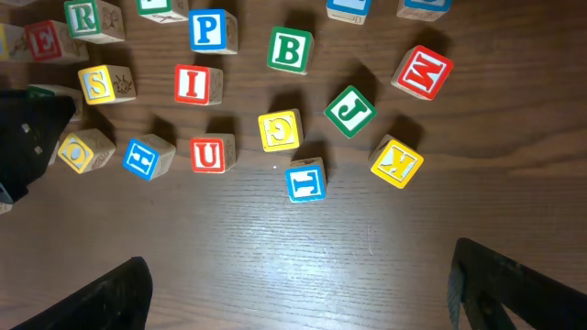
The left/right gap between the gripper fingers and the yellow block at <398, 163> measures eight centimetres to the right.
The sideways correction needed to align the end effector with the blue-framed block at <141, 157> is fourteen centimetres to the left.
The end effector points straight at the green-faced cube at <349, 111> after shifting four centimetres to the right and one centimetre up.
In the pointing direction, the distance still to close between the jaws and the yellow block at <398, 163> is fourteen centimetres.
